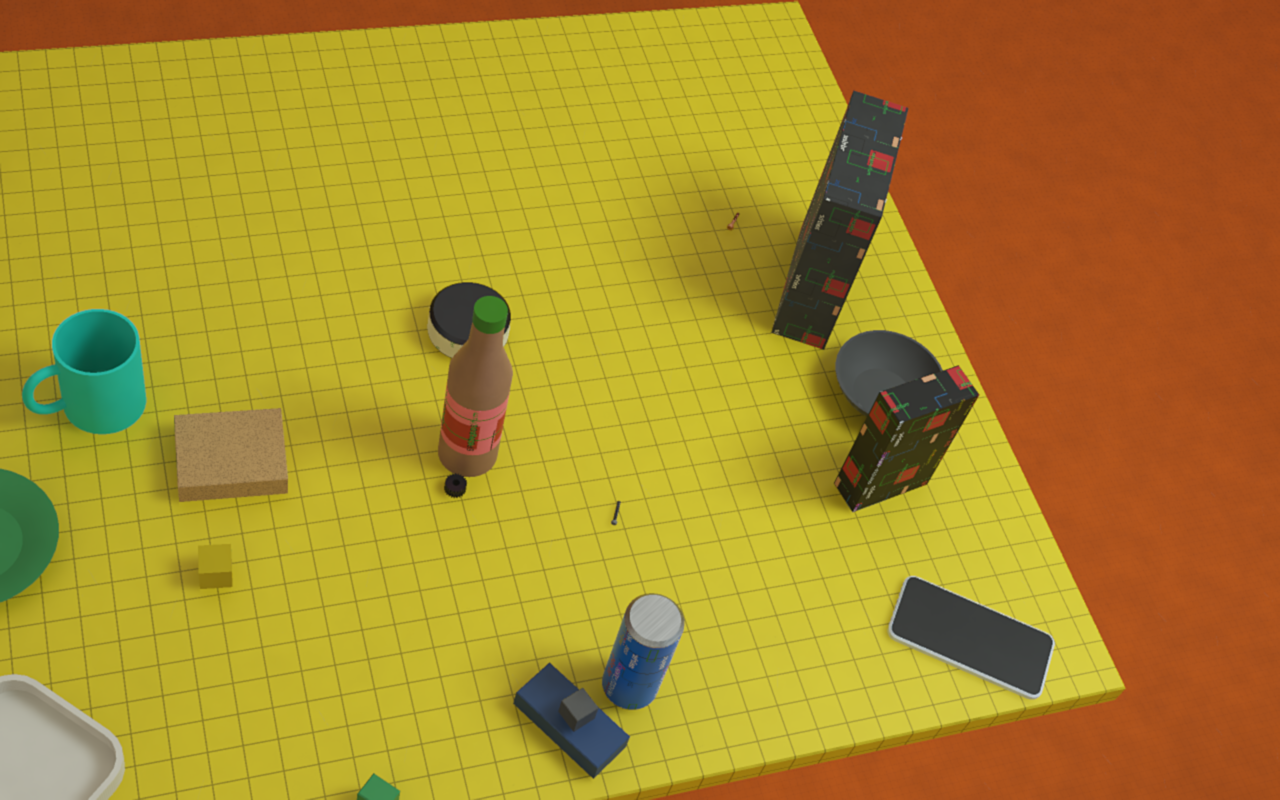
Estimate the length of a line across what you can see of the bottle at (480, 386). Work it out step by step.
Physical size ≈ 5.8 cm
Endpoints: (447, 381), (509, 391)
Size in the image = √((509 − 447)² + (391 − 381)²) = 63 px
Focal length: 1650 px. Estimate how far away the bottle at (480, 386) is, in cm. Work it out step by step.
Distance from the camera = focal length × physical size / size in the image = 1650 × 5.8 / 63 = 151.9 cm
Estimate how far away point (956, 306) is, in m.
3.02
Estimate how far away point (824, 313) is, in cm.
176.2
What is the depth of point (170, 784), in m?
1.40
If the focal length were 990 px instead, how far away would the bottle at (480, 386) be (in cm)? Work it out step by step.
Distance from the camera = focal length × physical size / size in the image = 990 × 5.8 / 63 = 91.1 cm
